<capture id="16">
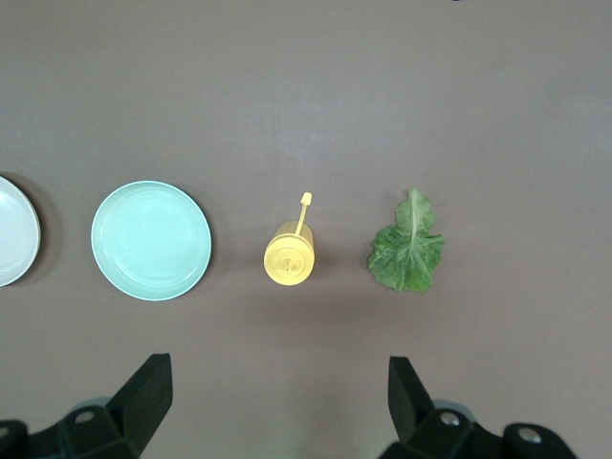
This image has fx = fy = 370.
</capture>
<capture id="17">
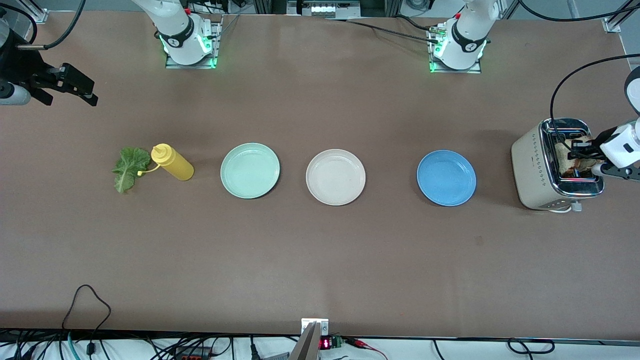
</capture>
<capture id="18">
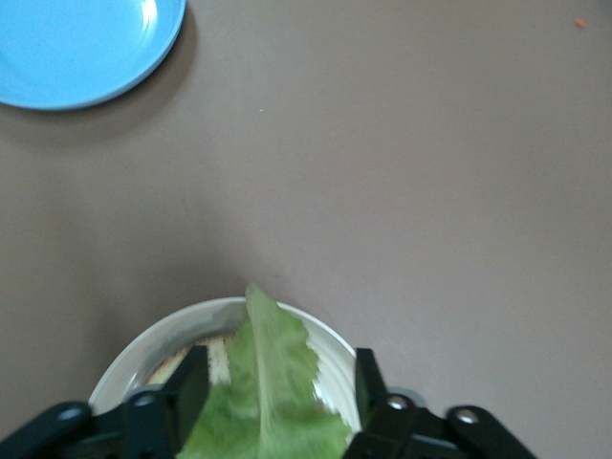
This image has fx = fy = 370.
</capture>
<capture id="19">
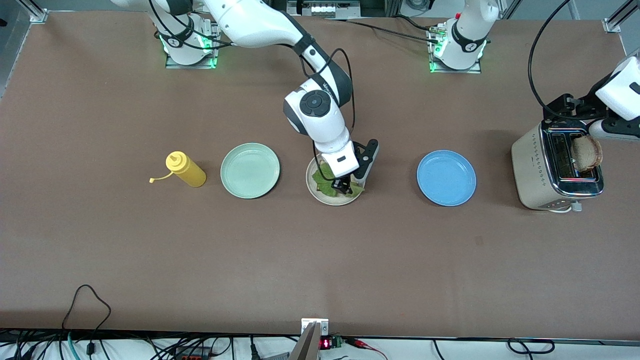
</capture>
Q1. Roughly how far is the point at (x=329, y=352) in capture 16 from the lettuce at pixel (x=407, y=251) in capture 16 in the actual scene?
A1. 222mm

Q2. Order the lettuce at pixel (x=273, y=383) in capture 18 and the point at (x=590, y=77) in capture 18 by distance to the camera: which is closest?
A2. The lettuce at pixel (x=273, y=383) in capture 18

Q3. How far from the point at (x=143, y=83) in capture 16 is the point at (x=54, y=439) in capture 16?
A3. 602mm

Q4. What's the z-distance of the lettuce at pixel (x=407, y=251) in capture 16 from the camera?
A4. 597mm

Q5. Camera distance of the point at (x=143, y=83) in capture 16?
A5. 588mm

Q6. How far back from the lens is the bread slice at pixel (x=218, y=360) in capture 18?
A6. 245mm

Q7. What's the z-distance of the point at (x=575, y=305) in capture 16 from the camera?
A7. 622mm

